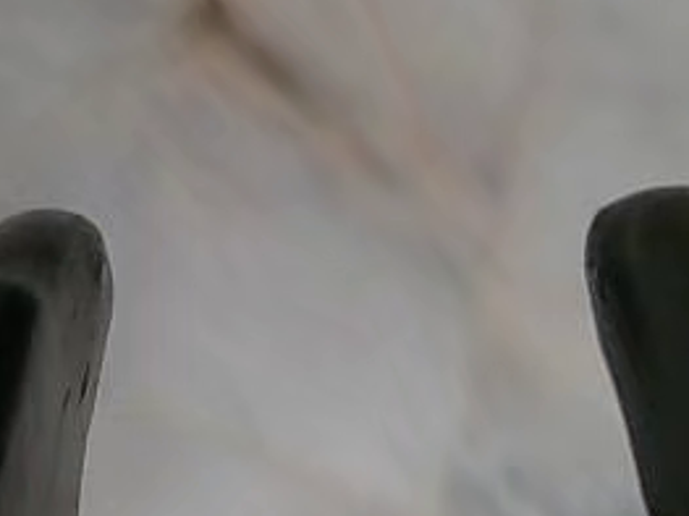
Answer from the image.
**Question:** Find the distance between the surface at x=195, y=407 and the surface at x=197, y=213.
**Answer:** 4.8 inches

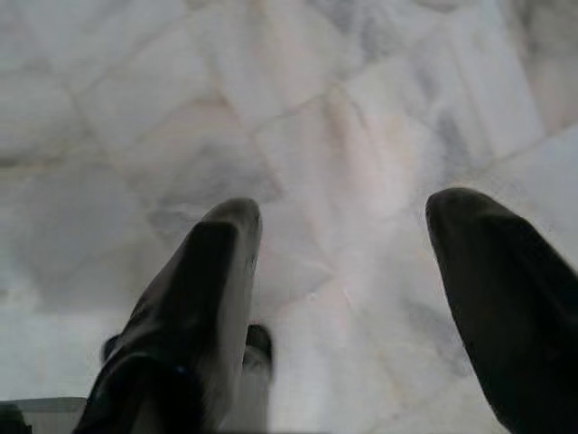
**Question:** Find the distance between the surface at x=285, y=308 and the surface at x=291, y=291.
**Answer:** 1.2 inches

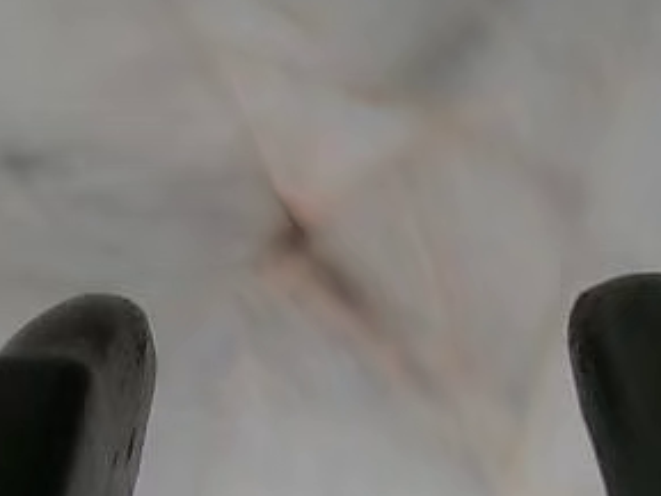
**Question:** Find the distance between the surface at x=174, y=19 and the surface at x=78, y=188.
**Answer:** 6.6 inches

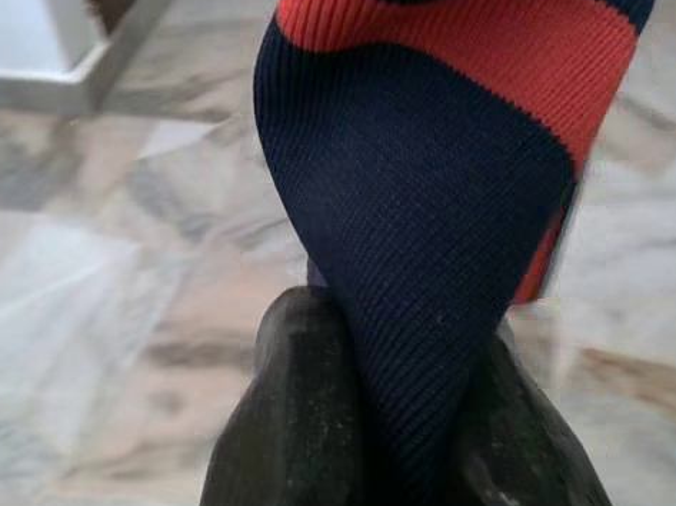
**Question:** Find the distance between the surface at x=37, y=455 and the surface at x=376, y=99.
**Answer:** 35.3 inches

